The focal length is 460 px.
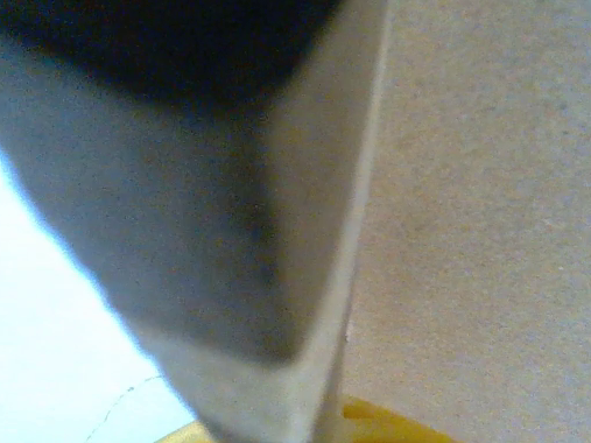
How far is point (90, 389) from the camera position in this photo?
0.604ft

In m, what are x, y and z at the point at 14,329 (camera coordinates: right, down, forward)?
(-0.123, 0.047, 0.198)

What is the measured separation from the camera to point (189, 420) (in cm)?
18.0

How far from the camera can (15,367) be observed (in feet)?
0.61

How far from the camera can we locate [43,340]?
0.641 feet

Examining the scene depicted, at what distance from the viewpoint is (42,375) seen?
0.19 m

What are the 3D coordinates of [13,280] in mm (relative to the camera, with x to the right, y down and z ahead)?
(-132, 28, 213)

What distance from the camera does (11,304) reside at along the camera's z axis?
0.672ft

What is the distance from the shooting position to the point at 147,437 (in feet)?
0.57

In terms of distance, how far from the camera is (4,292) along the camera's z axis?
20.9cm

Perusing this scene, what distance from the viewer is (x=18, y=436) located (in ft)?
0.56
